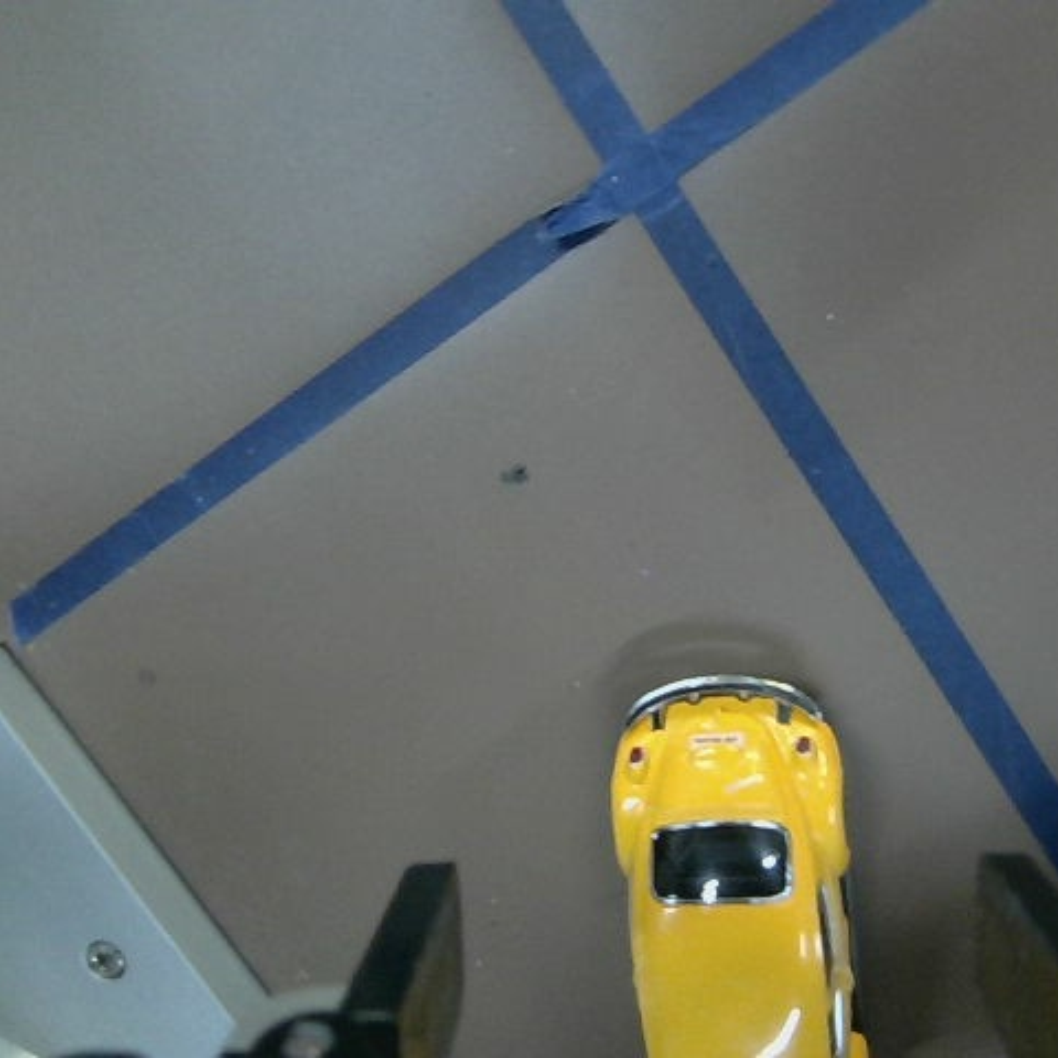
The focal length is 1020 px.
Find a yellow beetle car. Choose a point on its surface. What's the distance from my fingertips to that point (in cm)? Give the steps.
Where the fingertips would meet: pixel (714, 905), depth ~ 16.0 cm
Yellow beetle car: pixel (728, 772), depth ~ 19.9 cm
Forward = object depth - fingertip depth = 19.9 - 16.0 = 3.9 cm
Right of the fingertips ~ 0.5 cm
Down from the fingertips ~ -1.1 cm
Straight-line distance = sqrt(forward**2 + right**2 + down**2) = sqrt(3.9**2 + 0.5**2 + (-1.1)**2) = 4.1 cm
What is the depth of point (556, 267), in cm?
20.8
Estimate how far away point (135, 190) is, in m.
0.219
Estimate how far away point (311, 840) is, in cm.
24.7
